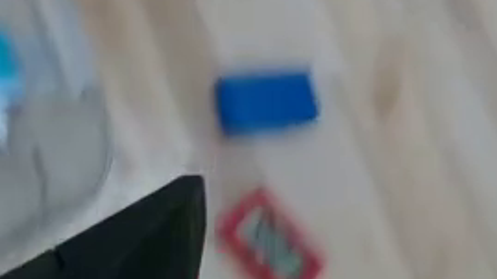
Is the blue block at pixel (266, 100) too wide for a parallel gripper with a 2 centimetres stroke?
A) Yes
B) No
A) Yes

can you tell me if the blue block at pixel (266, 100) is down or up from the small red clock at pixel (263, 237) in the picture?
A) up
B) down
A) up

